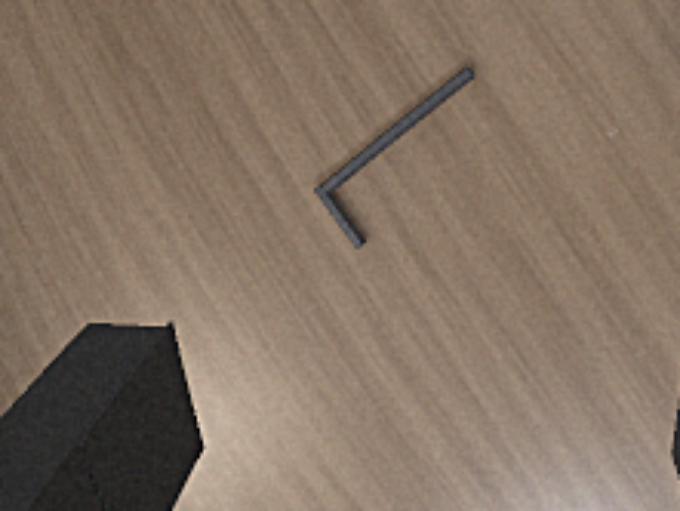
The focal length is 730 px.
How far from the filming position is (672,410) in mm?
163

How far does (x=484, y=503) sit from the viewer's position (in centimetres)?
18.5

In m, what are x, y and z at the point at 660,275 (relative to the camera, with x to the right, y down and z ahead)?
(0.075, 0.005, 0.159)

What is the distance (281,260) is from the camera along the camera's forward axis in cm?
19.3

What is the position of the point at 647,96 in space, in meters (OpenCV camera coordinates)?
(0.070, -0.037, 0.153)

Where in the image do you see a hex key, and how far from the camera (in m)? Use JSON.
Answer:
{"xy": [380, 146], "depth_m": 0.175}

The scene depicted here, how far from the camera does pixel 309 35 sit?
0.593 feet

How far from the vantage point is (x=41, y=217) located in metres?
0.223

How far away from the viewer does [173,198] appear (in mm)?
203

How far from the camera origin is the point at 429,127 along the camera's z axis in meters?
0.173

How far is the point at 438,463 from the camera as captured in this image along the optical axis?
18.7 centimetres
